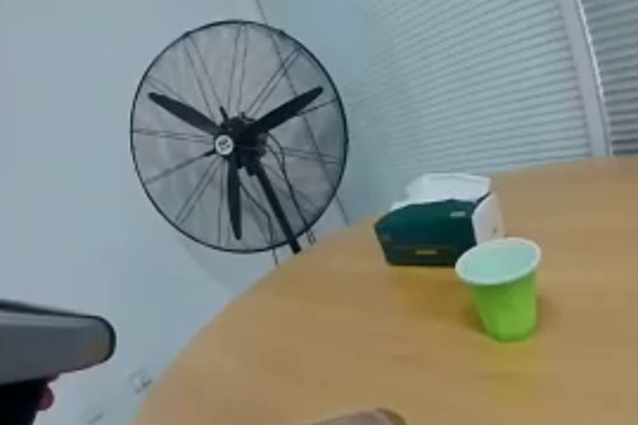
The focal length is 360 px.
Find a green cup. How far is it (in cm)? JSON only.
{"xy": [499, 290], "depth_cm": 28.1}
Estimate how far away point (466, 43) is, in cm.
79.6
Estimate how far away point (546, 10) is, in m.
0.62
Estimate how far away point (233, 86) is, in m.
1.03
